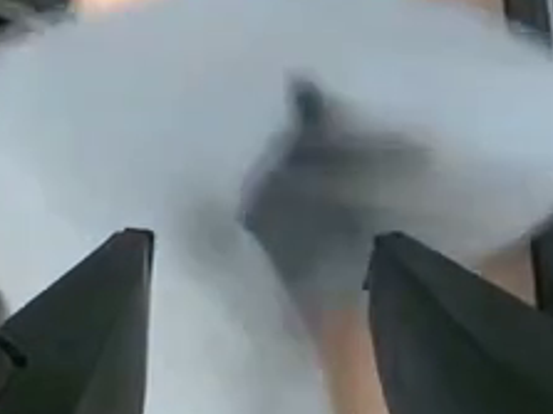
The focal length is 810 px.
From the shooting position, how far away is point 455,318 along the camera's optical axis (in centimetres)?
8.0

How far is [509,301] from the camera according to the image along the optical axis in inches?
3.32

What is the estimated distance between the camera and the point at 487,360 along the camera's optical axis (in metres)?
0.073

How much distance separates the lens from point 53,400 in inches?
2.56

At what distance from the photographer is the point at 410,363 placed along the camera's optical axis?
0.092 metres

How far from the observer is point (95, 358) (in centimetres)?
7.3

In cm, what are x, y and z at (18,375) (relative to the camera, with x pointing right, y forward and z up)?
(-2.2, 6.8, -1.4)

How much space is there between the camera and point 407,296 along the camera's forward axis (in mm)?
90

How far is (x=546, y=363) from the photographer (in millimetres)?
71

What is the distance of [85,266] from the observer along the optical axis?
9.4cm

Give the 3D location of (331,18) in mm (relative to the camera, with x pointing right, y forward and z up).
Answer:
(13, 198, 46)
